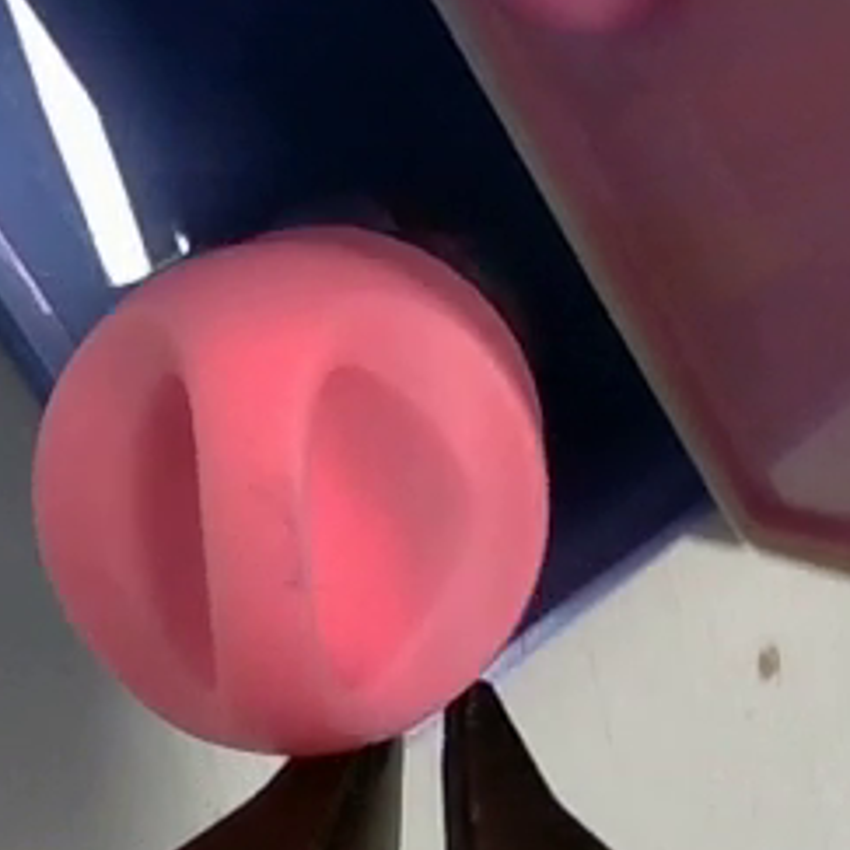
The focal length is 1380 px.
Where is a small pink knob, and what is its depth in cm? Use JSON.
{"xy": [288, 452], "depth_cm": 9.8}
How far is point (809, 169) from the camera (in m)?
0.112
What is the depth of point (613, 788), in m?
0.268
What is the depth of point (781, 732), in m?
0.282
